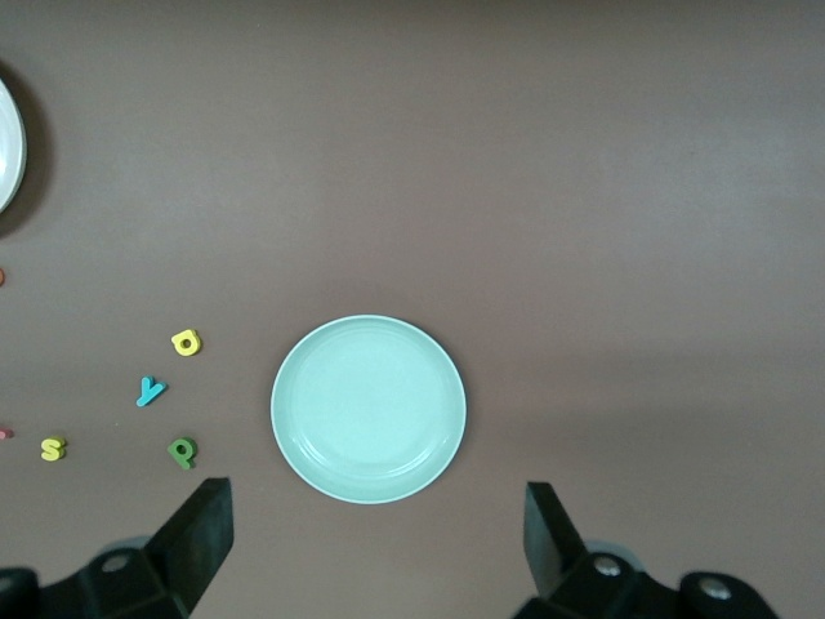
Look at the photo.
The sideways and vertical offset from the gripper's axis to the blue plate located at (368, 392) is 36 millimetres left and 67 millimetres down.
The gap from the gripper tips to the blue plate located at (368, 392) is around 365 millimetres.
